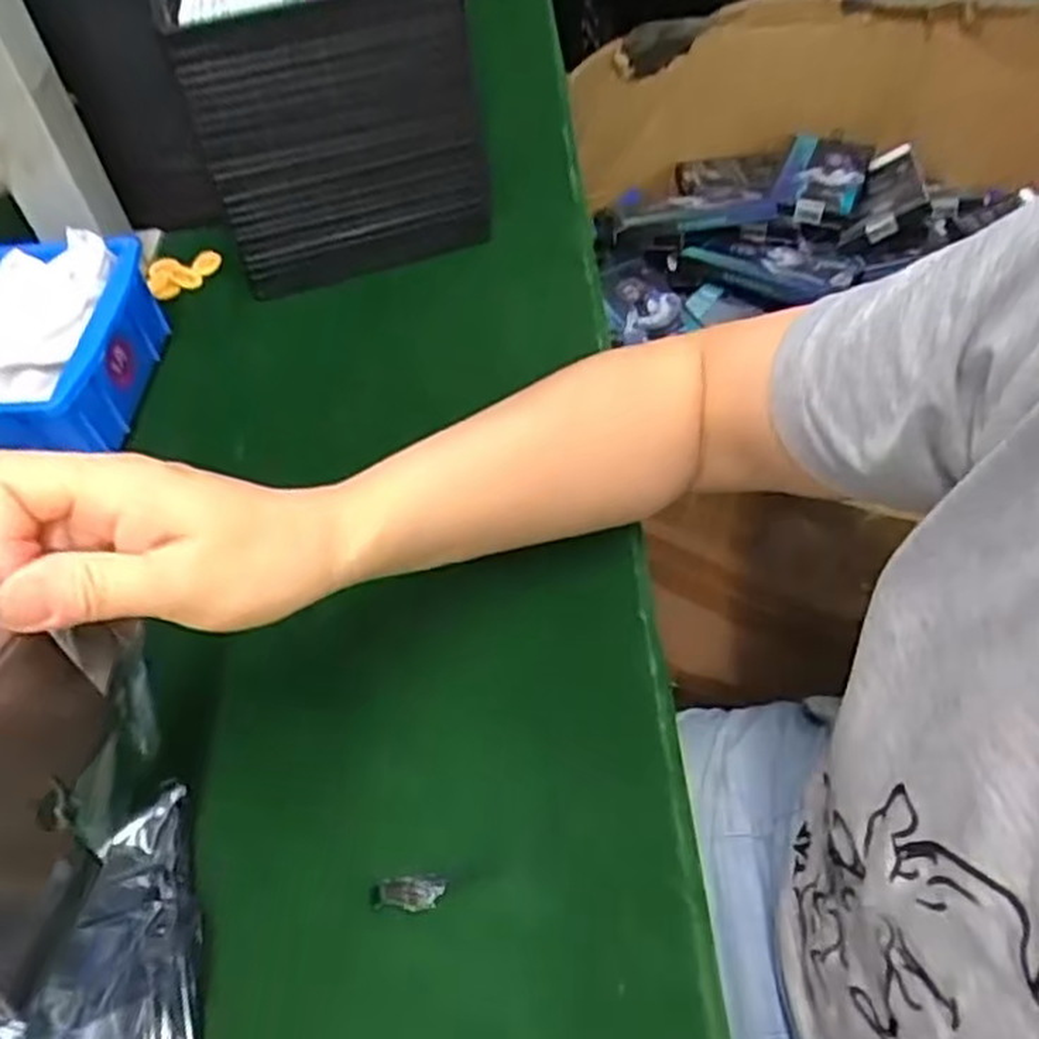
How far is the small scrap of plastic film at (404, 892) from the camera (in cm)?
33.4
